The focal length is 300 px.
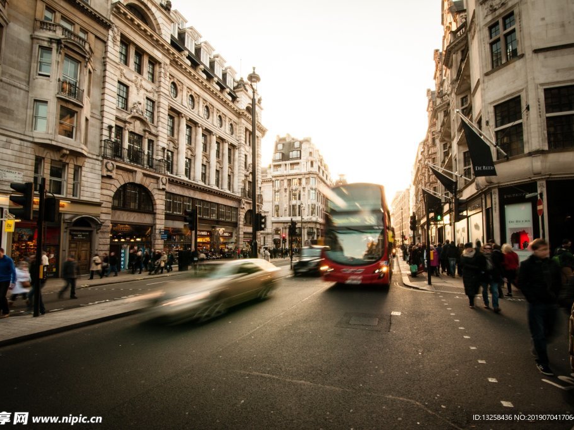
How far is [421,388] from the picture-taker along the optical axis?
12.6ft

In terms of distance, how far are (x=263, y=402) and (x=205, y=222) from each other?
30974 millimetres

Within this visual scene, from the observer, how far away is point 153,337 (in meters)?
6.26

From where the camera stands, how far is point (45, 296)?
41.2 feet

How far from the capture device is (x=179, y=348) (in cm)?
548

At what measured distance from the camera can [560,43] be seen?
13.9 m

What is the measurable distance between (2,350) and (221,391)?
4.80 meters

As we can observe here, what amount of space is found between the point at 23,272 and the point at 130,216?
15.6 meters

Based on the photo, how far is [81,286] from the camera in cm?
1527

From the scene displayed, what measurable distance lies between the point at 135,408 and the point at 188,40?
38626 mm

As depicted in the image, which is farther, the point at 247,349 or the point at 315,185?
the point at 315,185

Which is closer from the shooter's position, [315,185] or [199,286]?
[199,286]

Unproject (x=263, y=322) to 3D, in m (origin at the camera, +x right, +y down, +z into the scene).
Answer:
(-0.55, 2.53, 7.15)

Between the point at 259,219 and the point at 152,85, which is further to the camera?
the point at 152,85

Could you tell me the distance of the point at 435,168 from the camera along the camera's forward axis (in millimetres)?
19441

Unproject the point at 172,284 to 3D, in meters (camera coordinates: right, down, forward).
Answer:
(-2.94, 1.78, 7.88)

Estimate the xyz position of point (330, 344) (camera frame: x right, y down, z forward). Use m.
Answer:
(0.80, 2.36, 5.55)

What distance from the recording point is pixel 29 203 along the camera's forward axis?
26.2 feet

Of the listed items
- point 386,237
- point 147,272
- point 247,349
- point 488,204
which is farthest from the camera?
point 147,272

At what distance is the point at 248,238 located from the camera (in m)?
43.5

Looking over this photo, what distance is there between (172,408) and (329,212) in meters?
10.1

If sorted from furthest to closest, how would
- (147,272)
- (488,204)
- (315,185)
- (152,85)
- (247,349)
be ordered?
1. (315,185)
2. (152,85)
3. (147,272)
4. (488,204)
5. (247,349)

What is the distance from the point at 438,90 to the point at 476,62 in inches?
824
